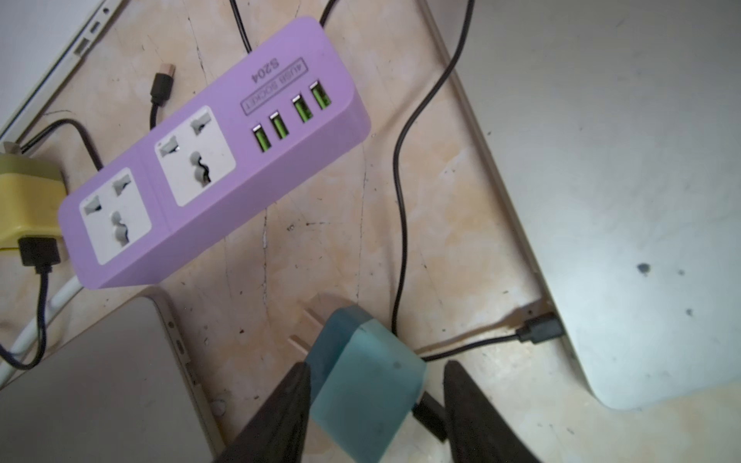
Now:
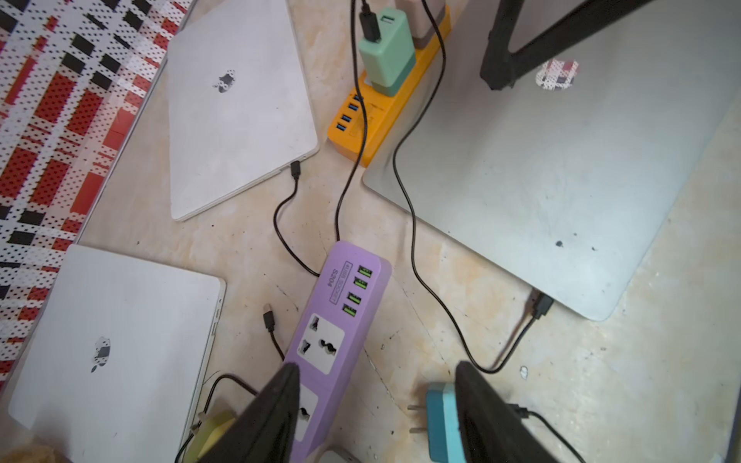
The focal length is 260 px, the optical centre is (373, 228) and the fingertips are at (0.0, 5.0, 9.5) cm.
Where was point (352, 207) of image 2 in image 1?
[370, 1]
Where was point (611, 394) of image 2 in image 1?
out of view
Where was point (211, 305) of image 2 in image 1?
[87, 4]
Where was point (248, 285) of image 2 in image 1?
[159, 19]
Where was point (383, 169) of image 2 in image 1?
out of view
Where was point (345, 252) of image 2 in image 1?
[308, 41]
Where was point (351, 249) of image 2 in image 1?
[320, 43]
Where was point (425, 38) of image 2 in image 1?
out of view
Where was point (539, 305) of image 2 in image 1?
[537, 327]
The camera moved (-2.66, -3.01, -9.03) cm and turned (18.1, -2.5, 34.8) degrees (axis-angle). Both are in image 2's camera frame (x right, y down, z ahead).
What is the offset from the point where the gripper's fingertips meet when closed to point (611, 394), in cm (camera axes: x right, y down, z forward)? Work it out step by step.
Match in image 1: out of view, so can't triangulate
Depth ≈ 16.9 cm
Right of the camera ≈ 15.6 cm
Down from the camera ≈ 10.1 cm
Offset = (right, down, depth) − fingertips = (15.6, 10.1, 16.9) − (0.0, 5.0, 9.5) = (15.6, 5.1, 7.4) cm
Would closing now pinch that exact spot? no
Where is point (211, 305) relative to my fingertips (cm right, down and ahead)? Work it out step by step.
Match in image 1: (87, 4)
Lens distortion: small
Without the rotation = (87, 4) rotated by (-18.1, 2.5, -34.8) degrees = (92, 281)
Parallax in x = 92 − 211 = -119 px
Pixels from centre = 92 − 373 = -281 px
Depth = (focal length × move right − pixels from centre × move ahead) ÷ parallax = (260 × (-2.66) − (-281) × (-9.03)) ÷ (-119) = (-691.6 − 2537.43) ÷ (-119) = -3229.03 ÷ (-119) = 27.1 cm
Right of the camera ≈ -16.9 cm
Down from the camera ≈ 7.5 cm
Offset = (right, down, depth) − fingertips = (-16.9, 7.5, 27.1) − (0.0, 5.0, 9.5) = (-16.9, 2.5, 17.6) cm
Would closing now pinch that exact spot? no
